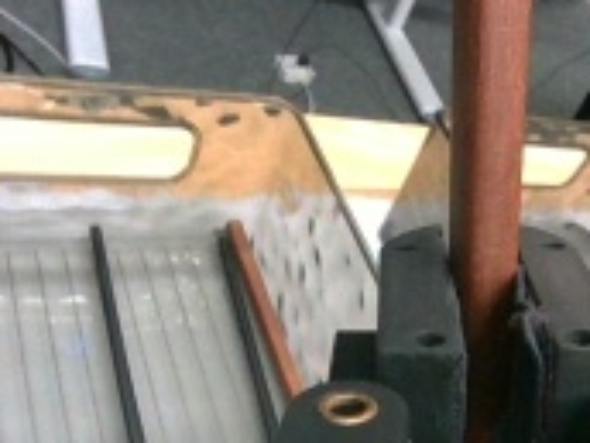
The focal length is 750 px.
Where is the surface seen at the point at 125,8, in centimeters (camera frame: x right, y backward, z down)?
(-34.0, -162.2, -43.5)

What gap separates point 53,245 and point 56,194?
21 millimetres

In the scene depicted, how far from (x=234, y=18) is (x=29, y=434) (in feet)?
5.154

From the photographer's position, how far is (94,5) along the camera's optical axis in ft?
5.074

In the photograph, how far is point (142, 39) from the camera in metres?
1.562

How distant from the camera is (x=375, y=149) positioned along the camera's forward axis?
1.533 feet

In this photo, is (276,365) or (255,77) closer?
(276,365)

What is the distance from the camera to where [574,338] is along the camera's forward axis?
7.6cm

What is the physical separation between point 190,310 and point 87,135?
0.259 feet

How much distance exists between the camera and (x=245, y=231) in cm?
34.5

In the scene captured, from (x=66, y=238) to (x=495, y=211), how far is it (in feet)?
0.859

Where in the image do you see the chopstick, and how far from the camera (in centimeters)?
(488, 111), 8.2 centimeters

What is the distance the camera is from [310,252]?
29.4cm

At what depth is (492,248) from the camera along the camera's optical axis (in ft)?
0.284

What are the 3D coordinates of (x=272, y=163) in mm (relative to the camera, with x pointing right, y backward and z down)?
(-8, -321, -24)

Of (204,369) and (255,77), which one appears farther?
(255,77)

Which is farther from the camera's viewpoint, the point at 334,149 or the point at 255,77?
the point at 255,77

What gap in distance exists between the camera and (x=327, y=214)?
0.282 meters
